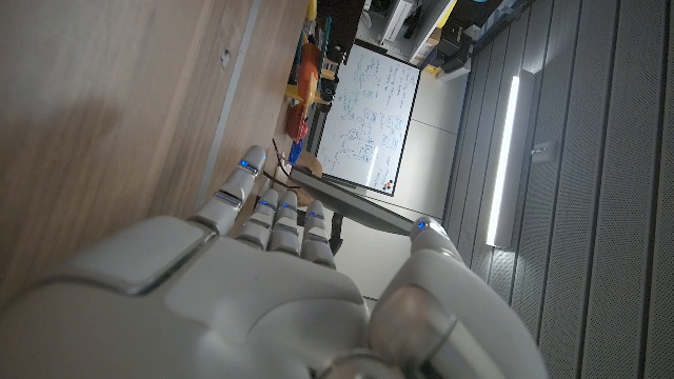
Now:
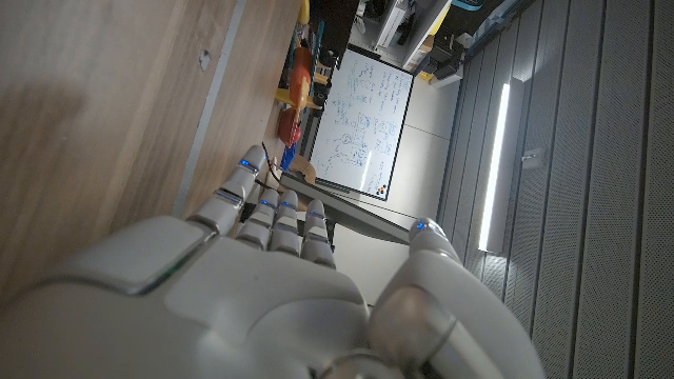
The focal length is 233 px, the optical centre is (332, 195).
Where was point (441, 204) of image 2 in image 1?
[448, 199]
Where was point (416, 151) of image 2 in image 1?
[423, 145]
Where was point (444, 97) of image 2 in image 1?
[452, 91]
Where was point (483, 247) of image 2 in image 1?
[491, 242]
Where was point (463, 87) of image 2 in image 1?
[471, 81]
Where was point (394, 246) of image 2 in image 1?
[400, 242]
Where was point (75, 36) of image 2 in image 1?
[127, 41]
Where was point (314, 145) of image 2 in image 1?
[320, 141]
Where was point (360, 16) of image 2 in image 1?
[366, 10]
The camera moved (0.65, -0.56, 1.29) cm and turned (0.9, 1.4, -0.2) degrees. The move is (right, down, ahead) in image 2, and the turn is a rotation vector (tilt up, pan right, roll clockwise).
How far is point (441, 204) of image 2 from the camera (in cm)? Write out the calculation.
Same point in image 1: (448, 199)
Lens distortion: small
With the camera's turn undone = (448, 199) rotated by (-0.9, -1.4, 0.2) degrees = (441, 203)
Disparity in y = 203 − 204 = -1 px, too small to triangulate
Estimated depth ≈ 232.7 cm
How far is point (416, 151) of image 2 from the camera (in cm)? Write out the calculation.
Same point in image 1: (423, 145)
Lens distortion: small
With the camera's turn undone = (423, 145) rotated by (-0.9, -1.4, 0.2) degrees = (416, 150)
Disparity in y = 150 − 151 = -1 px, too small to triangulate
Estimated depth ≈ 238.3 cm
